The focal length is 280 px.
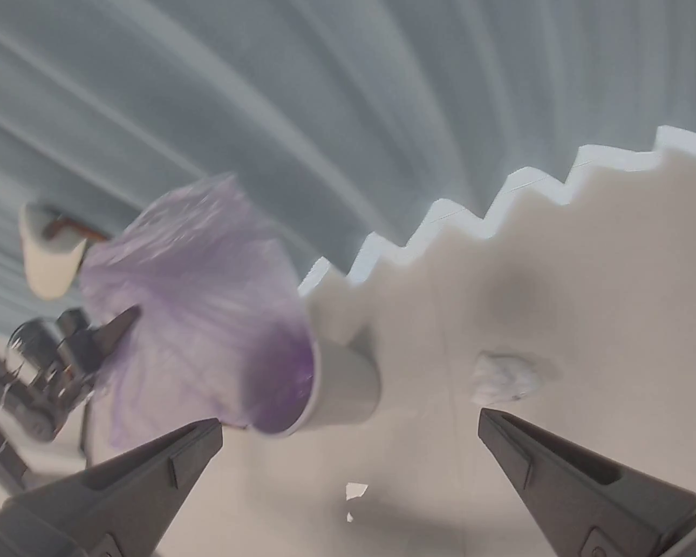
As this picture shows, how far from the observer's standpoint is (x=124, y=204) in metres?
0.573

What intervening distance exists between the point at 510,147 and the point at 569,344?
0.407 m

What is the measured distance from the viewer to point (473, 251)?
59.2 centimetres

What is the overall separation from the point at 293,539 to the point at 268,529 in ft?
0.311

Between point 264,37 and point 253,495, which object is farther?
point 253,495

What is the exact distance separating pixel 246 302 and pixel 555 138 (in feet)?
1.953

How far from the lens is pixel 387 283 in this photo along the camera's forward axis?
700 millimetres

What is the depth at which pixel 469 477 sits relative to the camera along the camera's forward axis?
0.411 m

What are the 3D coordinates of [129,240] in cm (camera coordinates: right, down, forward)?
(-22.7, -4.1, 24.6)

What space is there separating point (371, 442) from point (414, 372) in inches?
7.13

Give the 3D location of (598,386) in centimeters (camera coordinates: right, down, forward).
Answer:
(42.3, 18.0, 35.1)

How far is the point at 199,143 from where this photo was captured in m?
0.415

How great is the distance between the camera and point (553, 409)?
0.383 m

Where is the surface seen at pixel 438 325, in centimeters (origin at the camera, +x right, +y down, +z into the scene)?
(19.5, 10.0, 57.8)

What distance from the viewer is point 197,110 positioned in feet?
1.295

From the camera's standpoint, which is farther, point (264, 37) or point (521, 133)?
point (521, 133)

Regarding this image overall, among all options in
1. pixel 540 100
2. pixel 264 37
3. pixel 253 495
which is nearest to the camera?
pixel 264 37

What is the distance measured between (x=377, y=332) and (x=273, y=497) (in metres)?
0.538

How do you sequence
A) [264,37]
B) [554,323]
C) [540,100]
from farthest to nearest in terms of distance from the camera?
[554,323] > [540,100] > [264,37]

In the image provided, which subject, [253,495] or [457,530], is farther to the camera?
[253,495]

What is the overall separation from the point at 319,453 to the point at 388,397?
0.228m

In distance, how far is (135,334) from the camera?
25.9 centimetres

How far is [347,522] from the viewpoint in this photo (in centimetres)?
48.8
